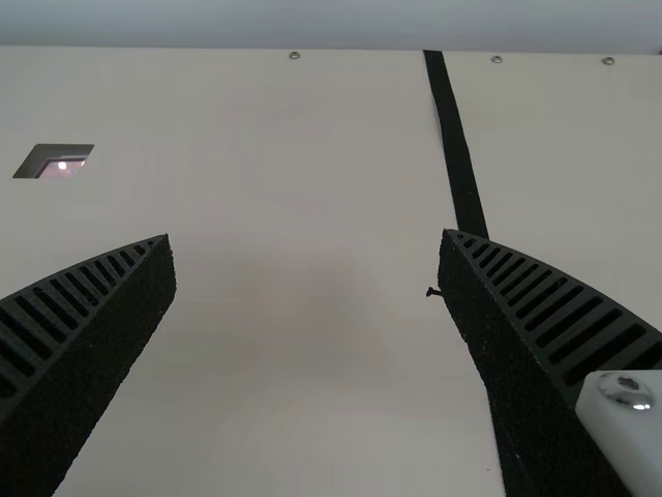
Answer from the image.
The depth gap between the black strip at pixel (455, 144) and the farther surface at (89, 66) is 10.0 cm.
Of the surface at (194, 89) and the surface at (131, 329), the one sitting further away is the surface at (194, 89).
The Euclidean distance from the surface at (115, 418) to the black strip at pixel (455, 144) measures 37.2 cm.
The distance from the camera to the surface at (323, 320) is 29.5 cm.
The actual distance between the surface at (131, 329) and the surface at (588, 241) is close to 35.9 cm.
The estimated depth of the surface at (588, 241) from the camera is 33.8 cm.
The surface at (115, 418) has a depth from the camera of 25.7 cm.
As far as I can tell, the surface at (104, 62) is 51.5 cm from the camera.
